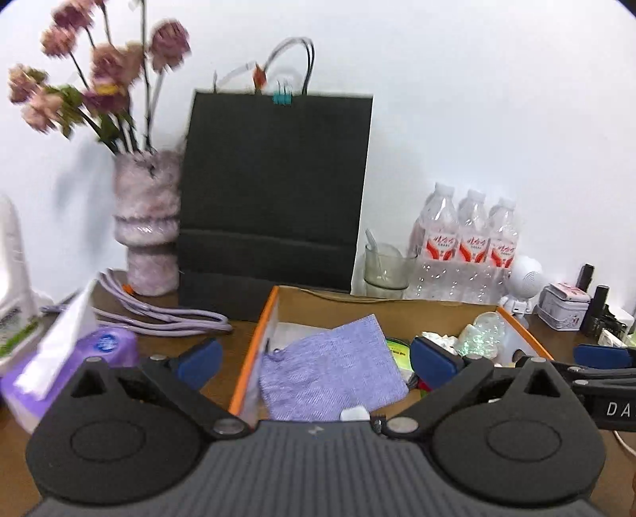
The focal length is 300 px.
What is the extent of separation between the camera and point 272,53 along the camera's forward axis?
37.5 cm

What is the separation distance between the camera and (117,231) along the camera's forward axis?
400 mm

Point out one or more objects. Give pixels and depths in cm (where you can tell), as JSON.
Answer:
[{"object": "orange-rimmed cardboard box", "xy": [254, 350], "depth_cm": 24.8}, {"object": "purple cable", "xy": [159, 314]}, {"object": "purple tissue pack", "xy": [71, 365]}, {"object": "black paper bag", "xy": [274, 191], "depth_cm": 37.6}, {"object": "purple cloth", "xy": [330, 378], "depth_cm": 27.9}]

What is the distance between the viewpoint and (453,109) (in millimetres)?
413

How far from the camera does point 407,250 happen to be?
19.86 inches

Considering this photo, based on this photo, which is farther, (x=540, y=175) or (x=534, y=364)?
(x=540, y=175)

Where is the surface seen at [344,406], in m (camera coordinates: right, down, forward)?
(0.027, 0.135, 0.265)

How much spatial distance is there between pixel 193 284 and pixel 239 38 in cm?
42.5

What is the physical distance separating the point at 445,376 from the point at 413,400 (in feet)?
0.744

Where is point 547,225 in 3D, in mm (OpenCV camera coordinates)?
(466, -84, 464)

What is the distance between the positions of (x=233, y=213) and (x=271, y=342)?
18.1cm

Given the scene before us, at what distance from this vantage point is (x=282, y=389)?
0.862 feet

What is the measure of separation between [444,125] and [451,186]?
10.8 cm

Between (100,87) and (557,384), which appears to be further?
(100,87)

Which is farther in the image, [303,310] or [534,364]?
[303,310]

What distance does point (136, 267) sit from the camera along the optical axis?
42.8 cm

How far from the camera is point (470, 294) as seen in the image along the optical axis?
18.72 inches

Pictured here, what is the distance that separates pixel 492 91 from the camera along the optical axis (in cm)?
39.2
